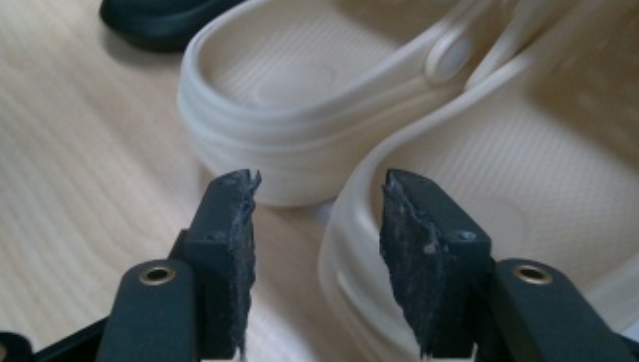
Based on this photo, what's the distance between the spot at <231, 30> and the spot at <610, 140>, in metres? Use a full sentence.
The 3D distance between the spot at <231, 30> and the spot at <610, 140> comes to 0.160m.
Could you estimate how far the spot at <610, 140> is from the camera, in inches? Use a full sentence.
Seen from the camera, the spot at <610, 140> lies at a depth of 7.0in.
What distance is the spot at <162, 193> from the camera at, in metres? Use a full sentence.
Measured from the camera, the spot at <162, 193> is 0.201m away.
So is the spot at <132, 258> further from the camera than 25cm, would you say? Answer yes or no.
no
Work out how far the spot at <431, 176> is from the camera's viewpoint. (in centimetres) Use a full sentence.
The spot at <431, 176> appears at a camera distance of 15.8cm.
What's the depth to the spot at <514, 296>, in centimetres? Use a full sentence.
Measured from the camera, the spot at <514, 296> is 6.6cm away.
